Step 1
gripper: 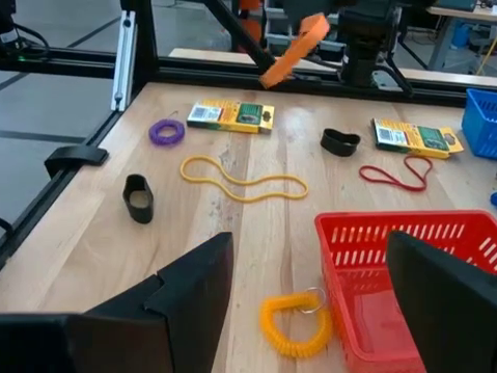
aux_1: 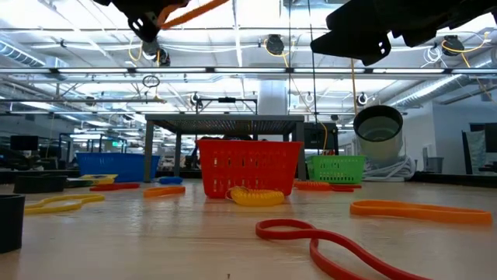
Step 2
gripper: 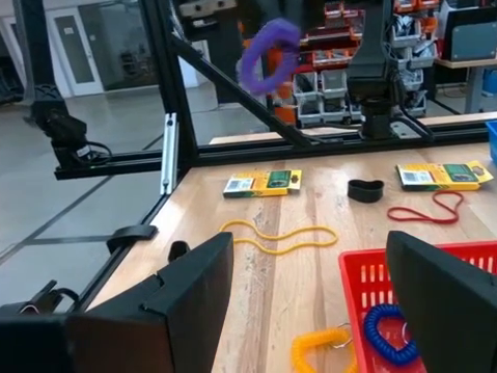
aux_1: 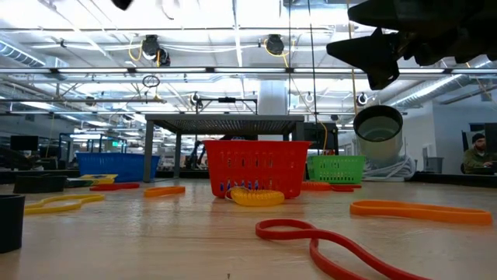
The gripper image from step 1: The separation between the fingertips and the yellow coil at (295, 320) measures 16 cm.
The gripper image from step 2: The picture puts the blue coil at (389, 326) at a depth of 26 cm.
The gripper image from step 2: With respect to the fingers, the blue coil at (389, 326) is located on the right.
